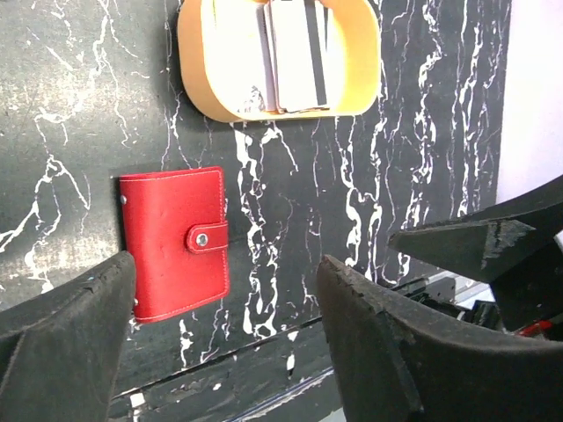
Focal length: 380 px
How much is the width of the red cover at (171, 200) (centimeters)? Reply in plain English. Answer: The physical width of the red cover at (171, 200) comes out to 7.6 cm.
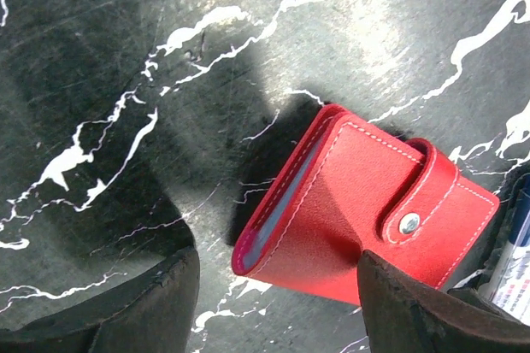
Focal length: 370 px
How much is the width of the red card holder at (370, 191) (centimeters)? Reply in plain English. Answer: The physical width of the red card holder at (370, 191) comes out to 7.5 cm.
